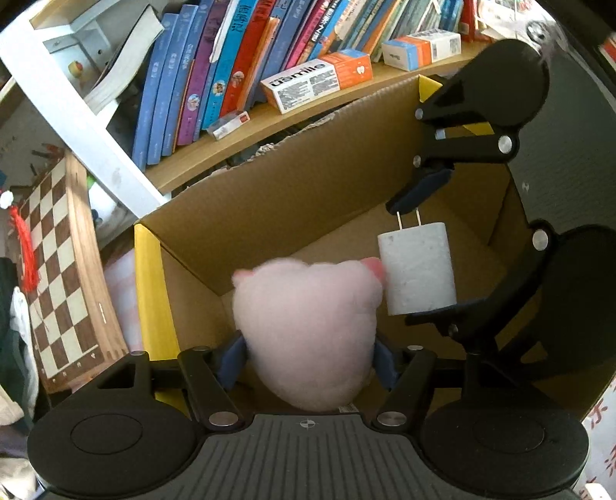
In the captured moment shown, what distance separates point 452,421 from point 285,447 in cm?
3.8

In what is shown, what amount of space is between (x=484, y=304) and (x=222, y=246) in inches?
7.14

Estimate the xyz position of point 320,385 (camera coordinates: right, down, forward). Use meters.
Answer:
(0.005, 0.055, 0.123)

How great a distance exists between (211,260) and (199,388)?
0.160 m

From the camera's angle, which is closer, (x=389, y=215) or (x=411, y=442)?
(x=411, y=442)

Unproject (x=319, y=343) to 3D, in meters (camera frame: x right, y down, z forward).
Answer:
(0.004, 0.034, 0.121)

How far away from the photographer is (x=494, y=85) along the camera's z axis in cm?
8.3

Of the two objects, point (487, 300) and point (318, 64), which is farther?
point (318, 64)

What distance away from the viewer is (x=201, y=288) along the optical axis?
221 millimetres

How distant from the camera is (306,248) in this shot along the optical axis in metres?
0.260

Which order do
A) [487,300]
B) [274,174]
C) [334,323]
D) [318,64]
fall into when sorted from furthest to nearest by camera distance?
[318,64] > [274,174] > [334,323] > [487,300]

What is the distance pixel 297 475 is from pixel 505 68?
0.147m

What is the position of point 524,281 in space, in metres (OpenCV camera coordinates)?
(0.078, 0.006, 0.083)

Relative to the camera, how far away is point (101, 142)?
0.227 metres

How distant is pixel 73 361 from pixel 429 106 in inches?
14.56

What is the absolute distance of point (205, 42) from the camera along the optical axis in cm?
26.1

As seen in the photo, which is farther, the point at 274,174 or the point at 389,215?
the point at 389,215

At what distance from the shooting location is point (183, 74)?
281 millimetres

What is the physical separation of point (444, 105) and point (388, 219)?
14.3 cm

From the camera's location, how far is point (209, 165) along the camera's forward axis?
33.7 cm

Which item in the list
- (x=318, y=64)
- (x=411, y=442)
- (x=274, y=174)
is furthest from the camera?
(x=318, y=64)

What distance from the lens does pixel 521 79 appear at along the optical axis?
7.1 cm

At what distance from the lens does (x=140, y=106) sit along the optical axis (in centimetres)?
29.1
